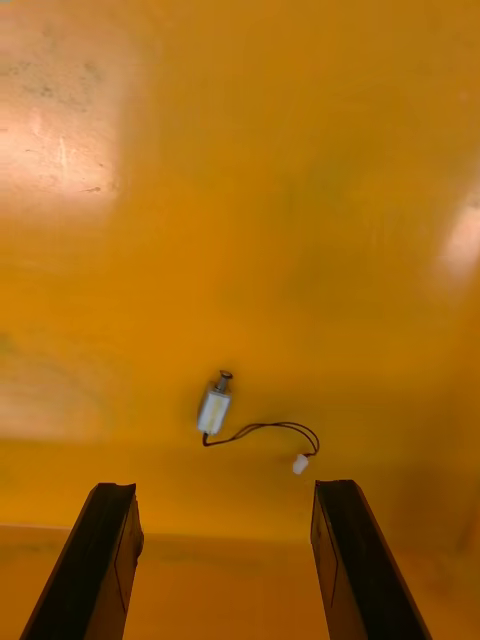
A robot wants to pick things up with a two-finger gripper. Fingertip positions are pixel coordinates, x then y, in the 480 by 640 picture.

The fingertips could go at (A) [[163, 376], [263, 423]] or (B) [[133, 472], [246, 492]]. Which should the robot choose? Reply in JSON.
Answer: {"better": "A", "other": "misses"}

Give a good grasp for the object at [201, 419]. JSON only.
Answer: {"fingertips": [[176, 398], [247, 415]]}

